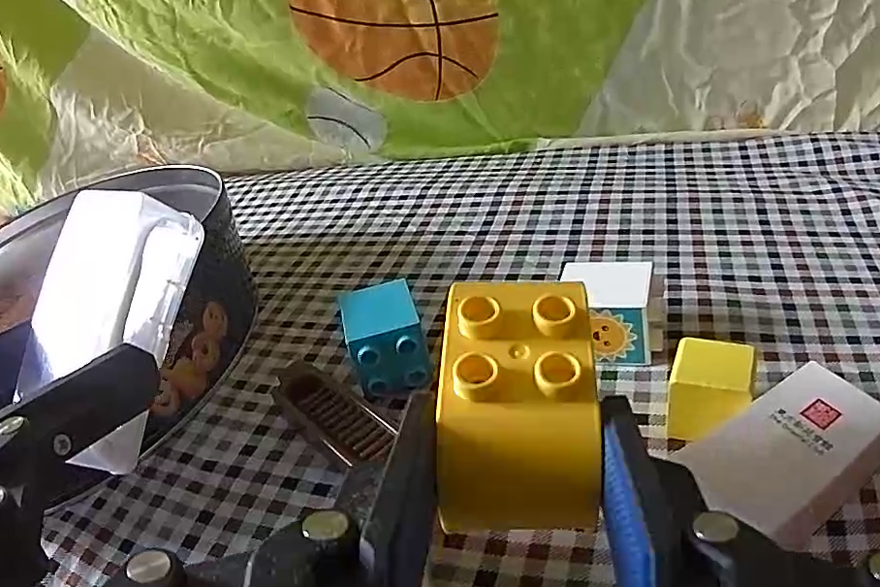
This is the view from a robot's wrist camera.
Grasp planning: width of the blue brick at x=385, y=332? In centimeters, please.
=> about 3.2 cm
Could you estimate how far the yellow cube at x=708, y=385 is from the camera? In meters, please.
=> about 0.188 m
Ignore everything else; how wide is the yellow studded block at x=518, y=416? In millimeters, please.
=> about 31 mm
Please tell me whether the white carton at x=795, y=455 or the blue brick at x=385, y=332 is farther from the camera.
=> the blue brick
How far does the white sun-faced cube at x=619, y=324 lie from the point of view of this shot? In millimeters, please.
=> about 231 mm
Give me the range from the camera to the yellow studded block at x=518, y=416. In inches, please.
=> about 4.3 in
